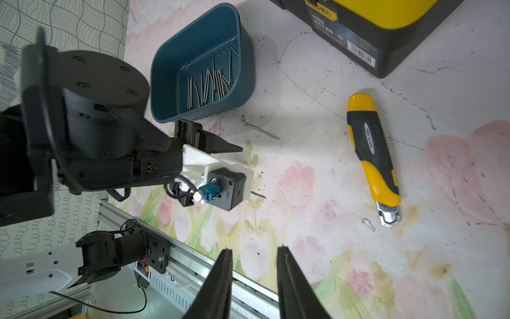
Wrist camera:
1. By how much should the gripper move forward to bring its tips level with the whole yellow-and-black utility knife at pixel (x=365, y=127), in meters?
0.151 meters from the fingertips.
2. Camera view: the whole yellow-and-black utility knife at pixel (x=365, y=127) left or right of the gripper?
Right.
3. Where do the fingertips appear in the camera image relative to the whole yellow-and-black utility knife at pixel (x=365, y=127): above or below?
The fingertips appear below the whole yellow-and-black utility knife at pixel (x=365, y=127) in the camera image.
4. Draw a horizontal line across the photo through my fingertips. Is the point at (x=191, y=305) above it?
No.
